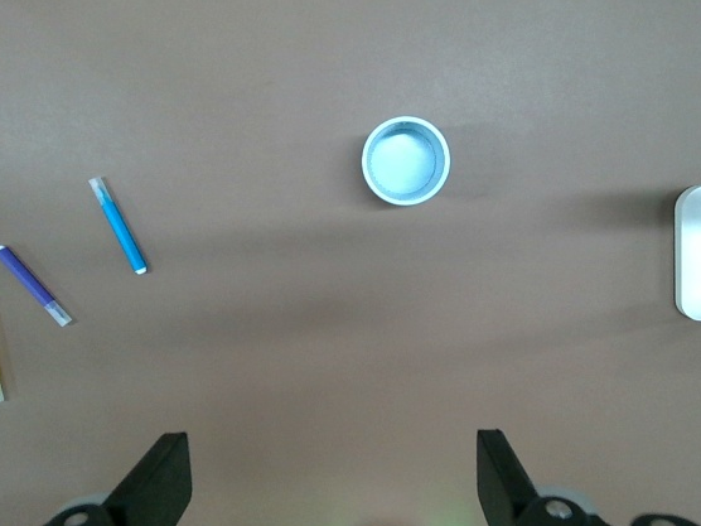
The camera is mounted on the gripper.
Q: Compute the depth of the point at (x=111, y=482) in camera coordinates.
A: 728 mm
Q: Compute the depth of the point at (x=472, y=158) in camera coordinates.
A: 584 mm
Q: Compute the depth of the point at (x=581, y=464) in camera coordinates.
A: 662 mm
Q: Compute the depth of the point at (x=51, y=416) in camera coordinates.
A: 709 mm
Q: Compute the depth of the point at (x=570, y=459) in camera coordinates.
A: 662 mm
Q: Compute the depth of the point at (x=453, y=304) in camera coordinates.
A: 626 mm
